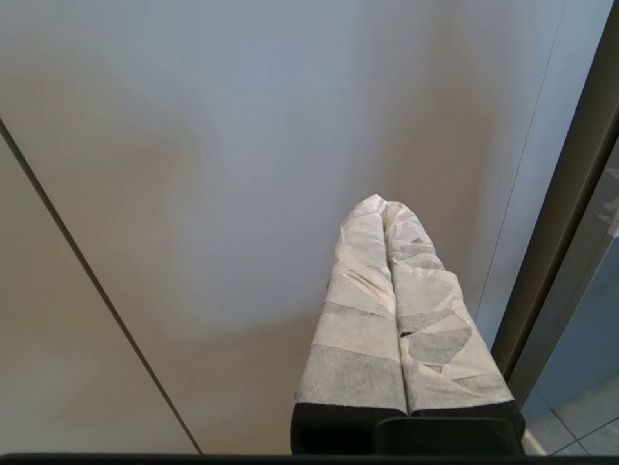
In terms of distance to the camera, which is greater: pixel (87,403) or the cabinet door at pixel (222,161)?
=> pixel (87,403)
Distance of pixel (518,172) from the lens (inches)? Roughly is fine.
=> roughly 20 inches
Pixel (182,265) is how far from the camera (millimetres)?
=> roughly 407 millimetres
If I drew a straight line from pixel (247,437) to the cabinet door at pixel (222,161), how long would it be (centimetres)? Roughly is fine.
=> roughly 48 centimetres
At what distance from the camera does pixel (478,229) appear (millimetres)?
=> roughly 535 millimetres
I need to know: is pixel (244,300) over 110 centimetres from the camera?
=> no
